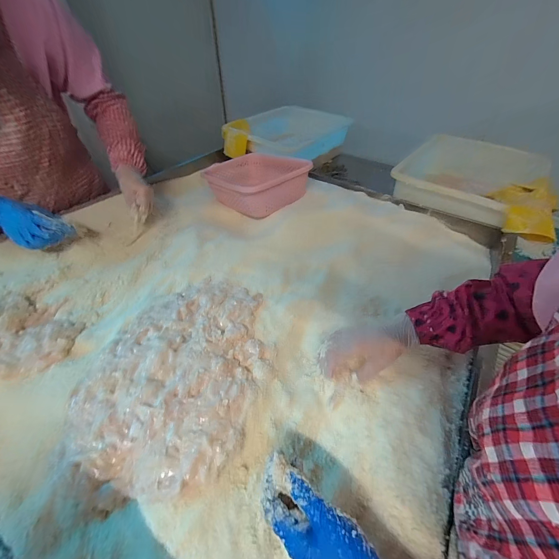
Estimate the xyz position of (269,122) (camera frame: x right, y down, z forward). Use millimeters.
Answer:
(-54, -834, 1332)

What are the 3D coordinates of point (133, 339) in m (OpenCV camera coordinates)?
(-0.251, 0.103, 0.432)

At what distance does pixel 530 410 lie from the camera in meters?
0.171

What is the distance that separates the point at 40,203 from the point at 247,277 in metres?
0.614

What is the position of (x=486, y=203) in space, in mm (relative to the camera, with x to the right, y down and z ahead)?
(555, -203, 673)

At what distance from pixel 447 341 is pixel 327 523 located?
26.8 cm

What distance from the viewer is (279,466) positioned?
266 mm

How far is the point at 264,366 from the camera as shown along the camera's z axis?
42.0 cm

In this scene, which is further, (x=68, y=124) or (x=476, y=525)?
(x=68, y=124)

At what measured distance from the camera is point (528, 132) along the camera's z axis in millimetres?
1366

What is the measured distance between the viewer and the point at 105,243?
63.4 cm

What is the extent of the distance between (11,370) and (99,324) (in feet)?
0.427

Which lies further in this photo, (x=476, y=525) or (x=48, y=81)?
(x=48, y=81)

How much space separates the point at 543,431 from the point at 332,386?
0.896ft

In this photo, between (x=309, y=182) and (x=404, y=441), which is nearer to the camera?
(x=404, y=441)

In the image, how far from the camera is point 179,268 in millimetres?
585

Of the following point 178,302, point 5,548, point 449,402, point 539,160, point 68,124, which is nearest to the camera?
point 5,548

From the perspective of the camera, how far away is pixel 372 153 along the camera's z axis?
5.787ft

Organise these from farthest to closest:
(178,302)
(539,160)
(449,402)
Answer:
(539,160)
(178,302)
(449,402)

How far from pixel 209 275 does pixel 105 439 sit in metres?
0.338

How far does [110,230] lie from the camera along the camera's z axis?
2.341ft

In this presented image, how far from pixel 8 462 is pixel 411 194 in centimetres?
101.1

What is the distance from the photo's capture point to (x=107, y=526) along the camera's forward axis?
0.970 feet
